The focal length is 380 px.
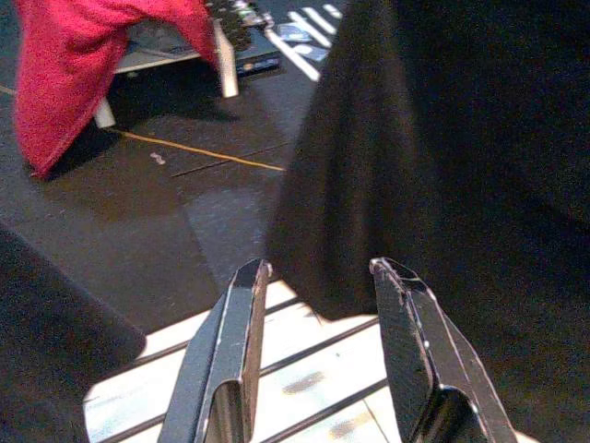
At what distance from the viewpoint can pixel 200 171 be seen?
3.762 feet

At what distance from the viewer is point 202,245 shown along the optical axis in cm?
97.4

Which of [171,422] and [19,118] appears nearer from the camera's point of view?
[171,422]

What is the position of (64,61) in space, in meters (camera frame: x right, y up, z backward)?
(-0.588, 0.401, -0.931)

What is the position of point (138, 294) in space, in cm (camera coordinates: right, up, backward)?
(-37.9, -17.6, -88.4)

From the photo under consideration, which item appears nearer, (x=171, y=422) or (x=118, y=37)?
(x=171, y=422)

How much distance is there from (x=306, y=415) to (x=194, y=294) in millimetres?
370

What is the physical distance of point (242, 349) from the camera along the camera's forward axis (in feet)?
0.232

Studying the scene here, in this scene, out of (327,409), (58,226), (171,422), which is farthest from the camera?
(58,226)

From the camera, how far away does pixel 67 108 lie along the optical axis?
1001 millimetres

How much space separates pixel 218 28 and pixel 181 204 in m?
0.536

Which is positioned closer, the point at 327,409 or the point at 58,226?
the point at 327,409

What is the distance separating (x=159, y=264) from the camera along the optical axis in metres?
0.934

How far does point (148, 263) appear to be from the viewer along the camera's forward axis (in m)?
0.934

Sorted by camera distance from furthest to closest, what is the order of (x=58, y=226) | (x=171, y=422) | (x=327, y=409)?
(x=58, y=226), (x=327, y=409), (x=171, y=422)

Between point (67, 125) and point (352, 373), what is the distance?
3.252 ft

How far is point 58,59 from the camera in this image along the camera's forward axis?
0.931 meters

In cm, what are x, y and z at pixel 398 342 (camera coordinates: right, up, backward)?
(2.3, -2.8, -8.5)

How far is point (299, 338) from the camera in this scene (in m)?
0.841

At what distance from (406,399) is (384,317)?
26 mm

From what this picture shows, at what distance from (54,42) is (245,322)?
1120 millimetres

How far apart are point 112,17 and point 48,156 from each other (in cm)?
44.0

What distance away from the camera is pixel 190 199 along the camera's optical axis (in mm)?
1070
